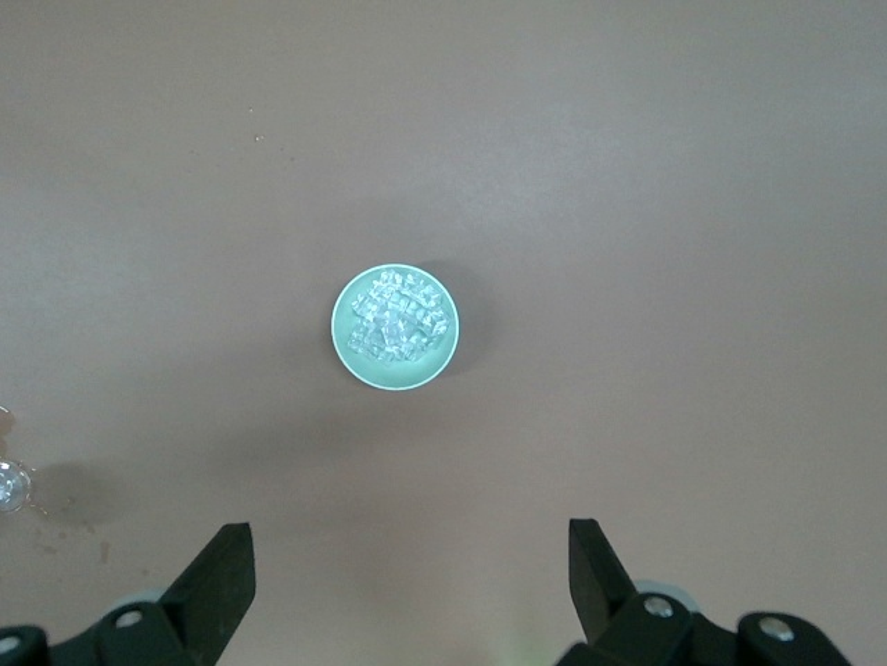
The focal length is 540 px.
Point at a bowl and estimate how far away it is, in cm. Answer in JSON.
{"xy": [402, 375], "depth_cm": 59.3}
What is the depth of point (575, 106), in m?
0.581
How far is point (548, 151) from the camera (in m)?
0.588
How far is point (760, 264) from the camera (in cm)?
60.7
